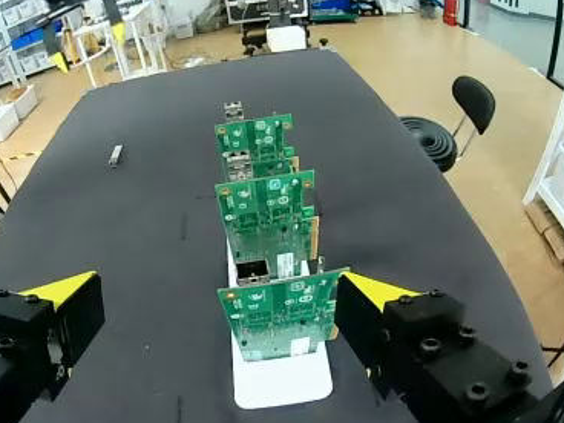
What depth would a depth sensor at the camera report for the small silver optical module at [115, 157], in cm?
Approx. 47.7cm
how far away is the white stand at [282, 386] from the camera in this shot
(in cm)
Approx. 23.7cm
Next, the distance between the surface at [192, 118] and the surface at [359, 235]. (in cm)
Approx. 37.6cm
